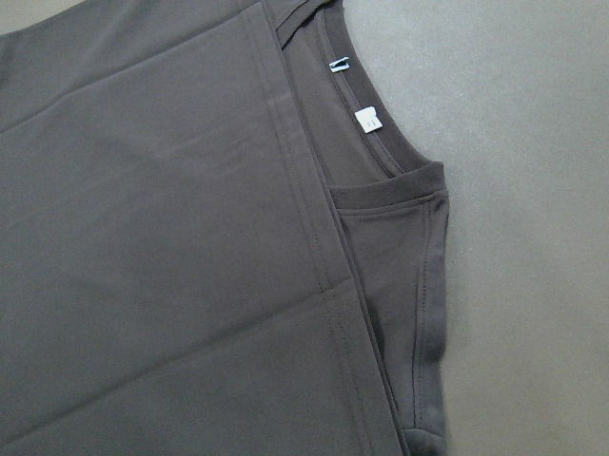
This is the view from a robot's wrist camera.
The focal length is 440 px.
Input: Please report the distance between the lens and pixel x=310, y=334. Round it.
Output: 26 centimeters
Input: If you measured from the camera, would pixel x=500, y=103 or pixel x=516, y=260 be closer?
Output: pixel x=516, y=260
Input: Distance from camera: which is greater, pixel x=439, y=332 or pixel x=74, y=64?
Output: pixel x=74, y=64
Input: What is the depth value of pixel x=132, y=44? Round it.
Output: 40 centimeters
